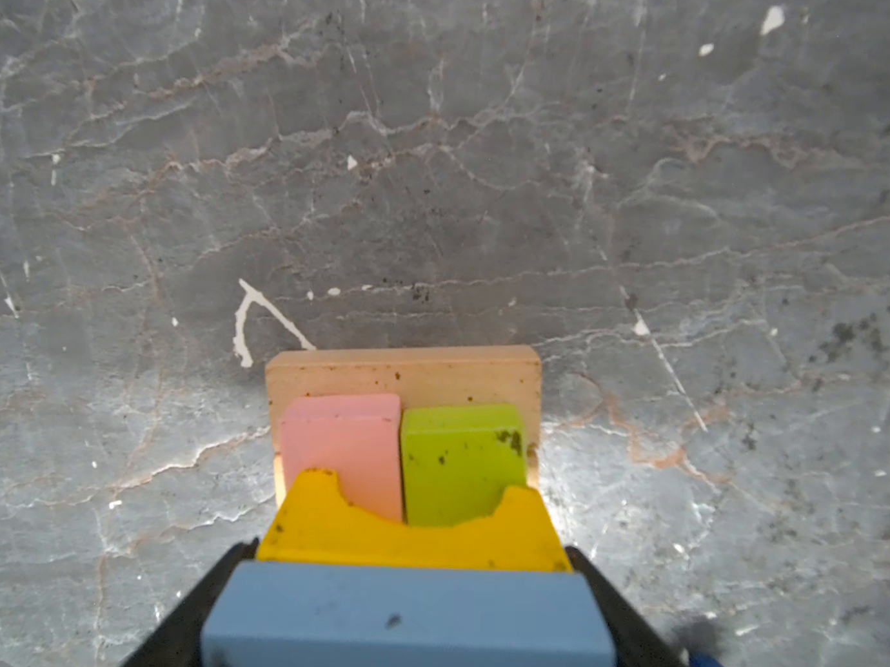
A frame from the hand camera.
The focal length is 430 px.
Prompt: How much space is there between your fingertips and the lime-green block at pixel (460,444)?
Response: Approximately 27 millimeters

Prompt: sideways offset the light-blue block at pixel (314,632) vs gripper
Response: Left: 13 millimeters

